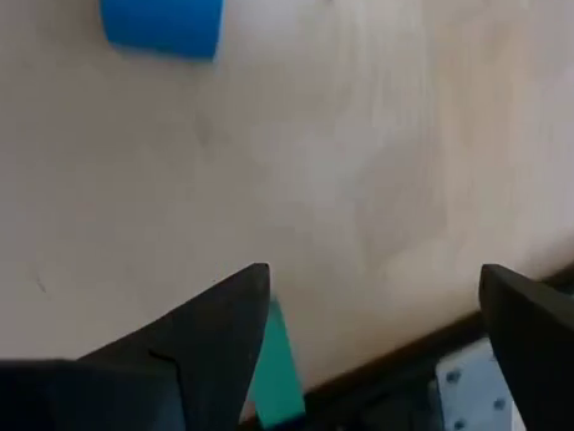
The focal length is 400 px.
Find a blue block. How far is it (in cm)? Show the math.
Position in the image: (162, 15)
Opposite edges: (102, 21), (221, 21)
Size in pixels = 221 - 102 = 119 px
Physical size ≈ 3.0 cm
Depth = focal length * physical size / size in pixels = 400 * 3.0 / 119 = 10.1 cm
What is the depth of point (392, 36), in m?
0.15
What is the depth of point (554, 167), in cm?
20.7
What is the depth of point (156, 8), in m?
0.10
